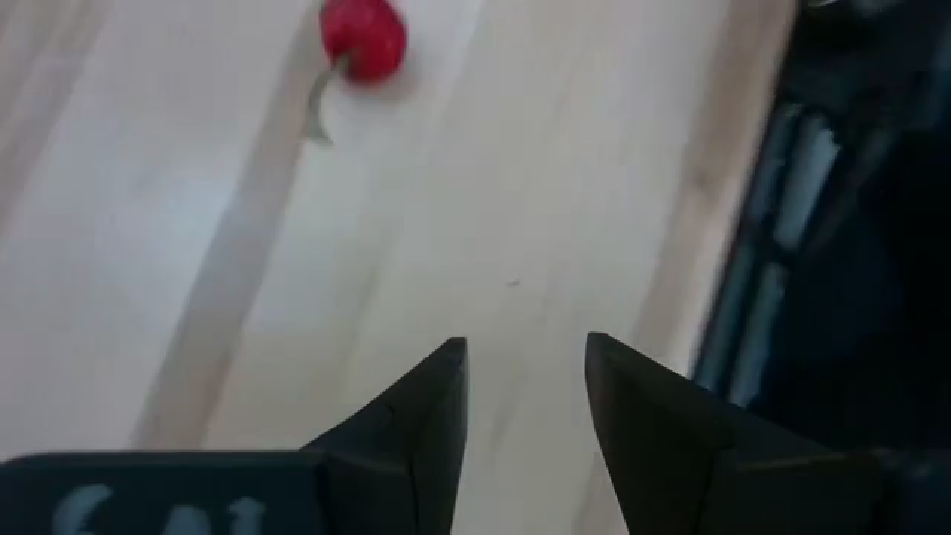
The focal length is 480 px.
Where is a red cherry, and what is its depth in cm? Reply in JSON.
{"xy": [378, 54], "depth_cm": 12.6}
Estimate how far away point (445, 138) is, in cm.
13.7
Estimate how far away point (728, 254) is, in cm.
15.4
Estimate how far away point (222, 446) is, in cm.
12.3
